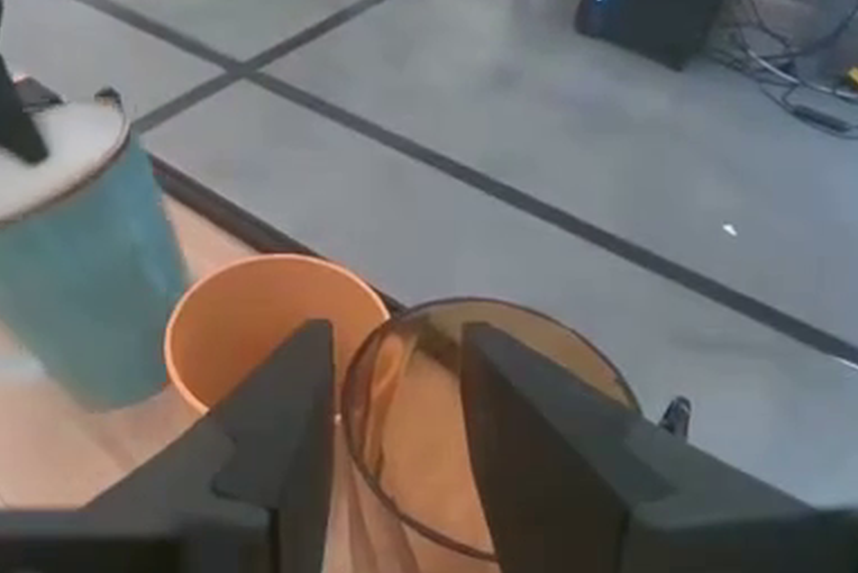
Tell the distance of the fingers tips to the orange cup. 20.0 cm.
